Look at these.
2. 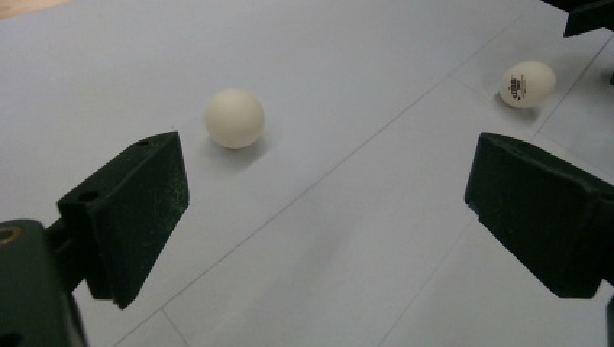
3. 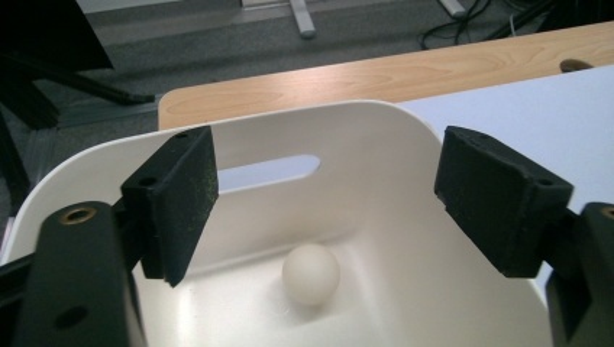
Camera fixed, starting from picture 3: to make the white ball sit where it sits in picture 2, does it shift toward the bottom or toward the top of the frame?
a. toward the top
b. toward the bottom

a

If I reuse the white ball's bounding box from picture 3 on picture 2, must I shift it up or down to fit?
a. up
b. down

a

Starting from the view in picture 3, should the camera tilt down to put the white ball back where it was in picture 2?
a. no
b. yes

b

